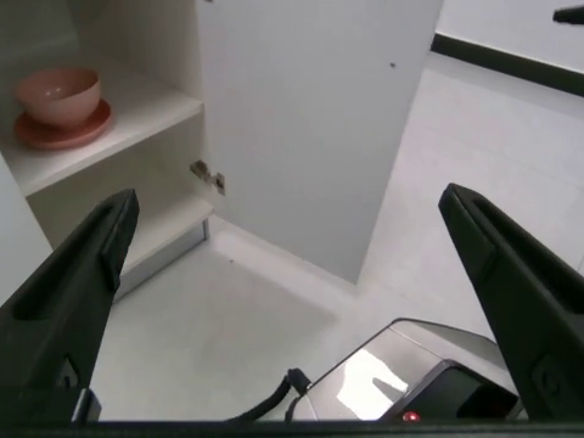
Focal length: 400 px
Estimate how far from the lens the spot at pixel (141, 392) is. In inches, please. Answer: 30.5 in
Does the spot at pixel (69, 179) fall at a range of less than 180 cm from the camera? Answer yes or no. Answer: Yes
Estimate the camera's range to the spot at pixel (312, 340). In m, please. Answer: 0.893 m
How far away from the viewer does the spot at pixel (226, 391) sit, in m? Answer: 0.797 m
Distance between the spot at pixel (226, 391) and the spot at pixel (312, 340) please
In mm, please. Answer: 216 mm
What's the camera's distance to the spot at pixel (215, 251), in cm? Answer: 103.5 cm
